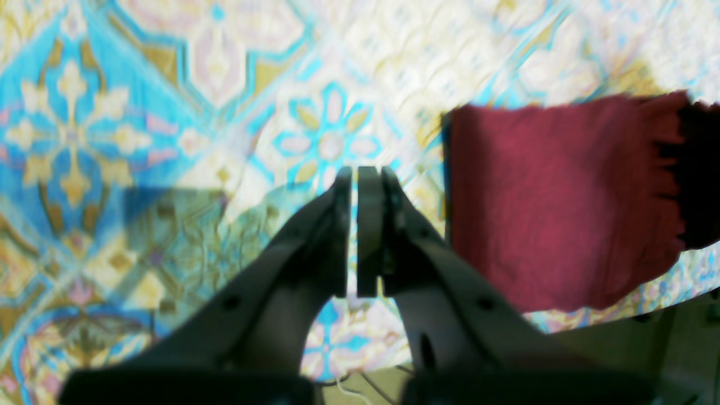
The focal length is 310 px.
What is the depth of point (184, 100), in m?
0.15
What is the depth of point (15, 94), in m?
0.13
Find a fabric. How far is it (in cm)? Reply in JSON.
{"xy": [568, 226], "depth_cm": 23.4}
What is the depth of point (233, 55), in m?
0.16
